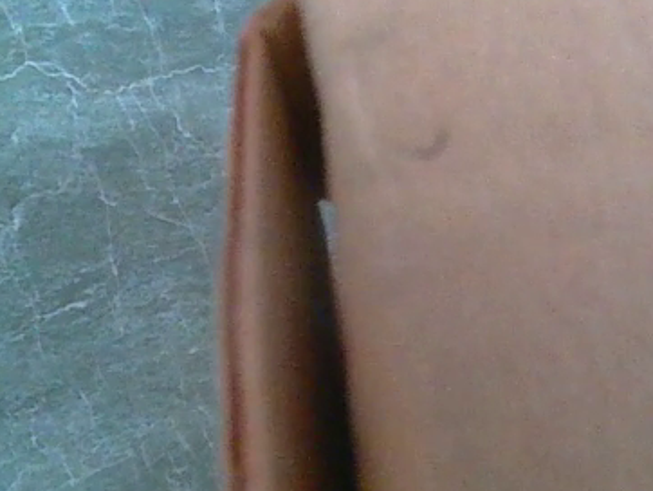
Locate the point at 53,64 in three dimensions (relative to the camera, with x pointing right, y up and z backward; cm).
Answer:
(-5.2, 3.4, -14.4)

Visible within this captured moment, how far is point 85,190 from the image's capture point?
14.8 centimetres

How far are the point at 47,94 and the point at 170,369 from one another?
0.060 m

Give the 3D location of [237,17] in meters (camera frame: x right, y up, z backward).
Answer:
(-0.019, 0.050, -0.163)

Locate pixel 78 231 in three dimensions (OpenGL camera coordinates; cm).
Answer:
(-4.9, 0.2, -14.7)

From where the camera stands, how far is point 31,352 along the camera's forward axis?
0.143 meters

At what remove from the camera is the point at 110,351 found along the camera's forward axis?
0.151m

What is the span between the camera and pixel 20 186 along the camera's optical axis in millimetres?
142

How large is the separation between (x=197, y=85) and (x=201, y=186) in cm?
2.2

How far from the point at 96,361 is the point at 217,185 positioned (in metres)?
0.045

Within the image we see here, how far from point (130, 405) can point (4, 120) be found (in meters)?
0.061

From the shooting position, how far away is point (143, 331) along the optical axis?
0.155 m

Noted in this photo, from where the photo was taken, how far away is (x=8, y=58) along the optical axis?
0.140m

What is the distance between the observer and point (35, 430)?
14.4 centimetres

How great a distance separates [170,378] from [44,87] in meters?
0.064

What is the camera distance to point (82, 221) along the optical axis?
0.147 m

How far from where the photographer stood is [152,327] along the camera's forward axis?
155 millimetres

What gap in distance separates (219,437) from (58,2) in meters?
0.096
